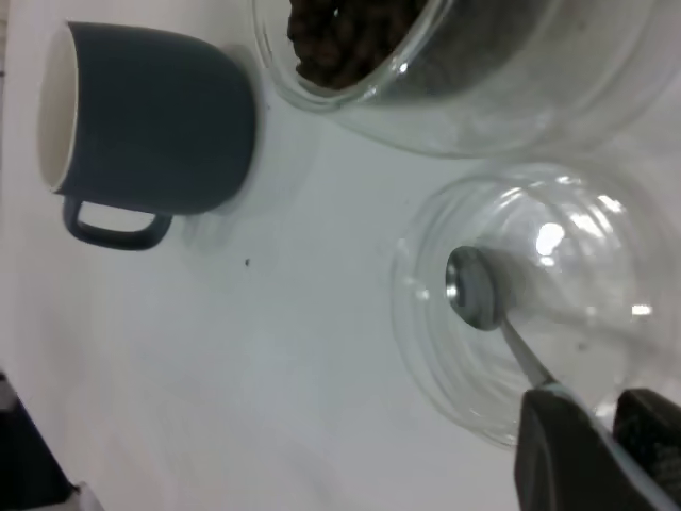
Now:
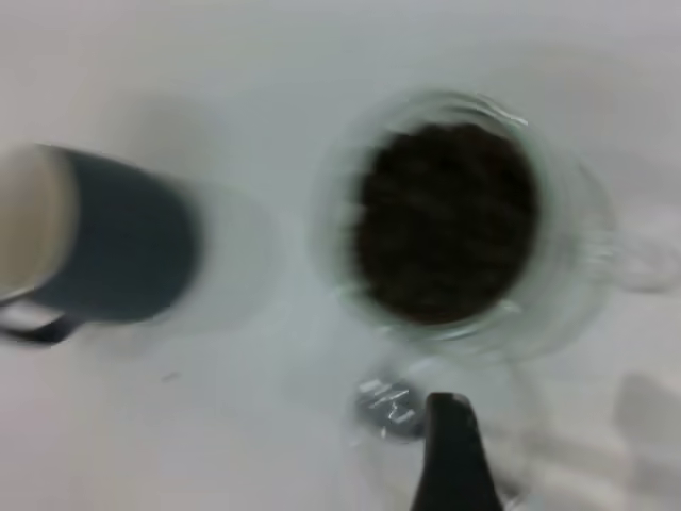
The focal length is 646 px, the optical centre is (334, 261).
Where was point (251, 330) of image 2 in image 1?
[309, 197]
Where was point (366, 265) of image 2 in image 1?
[307, 41]
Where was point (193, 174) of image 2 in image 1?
[242, 39]
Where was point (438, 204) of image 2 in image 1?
out of view
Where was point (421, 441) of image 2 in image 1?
[487, 290]
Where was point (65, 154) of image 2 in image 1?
[73, 33]
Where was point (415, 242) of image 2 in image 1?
out of view
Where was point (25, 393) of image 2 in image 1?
[160, 304]
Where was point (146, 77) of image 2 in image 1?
out of view
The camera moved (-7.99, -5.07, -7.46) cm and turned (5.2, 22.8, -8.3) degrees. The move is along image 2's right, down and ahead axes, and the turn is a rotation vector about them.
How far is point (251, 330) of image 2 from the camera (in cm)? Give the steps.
Same point in image 1: (309, 197)
Lens distortion: small
Corrected for the turn = (309, 197) rotated by (-5.2, -22.8, 8.3) degrees = (41, 230)
Shift in x = 41 - 251 = -210 px
Pixels from centre = 41 - 334 = -293 px
Depth = (focal length * move right - pixels from centre * move ahead) / shift = (646 * (-7.99) - (-293) * (-7.46)) / (-210) = (-5161.54 - 2185.78) / (-210) = -7347.32 / (-210) = 35.0 cm
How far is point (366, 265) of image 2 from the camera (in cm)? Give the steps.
Same point in image 1: (307, 41)
Lens distortion: small
Corrected for the turn = (307, 41) rotated by (-5.2, -22.8, 8.3) degrees = (68, 67)
Shift in x = 68 - 366 = -298 px
Pixels from centre = 68 - 334 = -266 px
Depth = (focal length * move right - pixels from centre * move ahead) / shift = (646 * (-7.99) - (-266) * (-7.46)) / (-298) = (-5161.54 - 1984.36) / (-298) = -7145.9 / (-298) = 24.0 cm
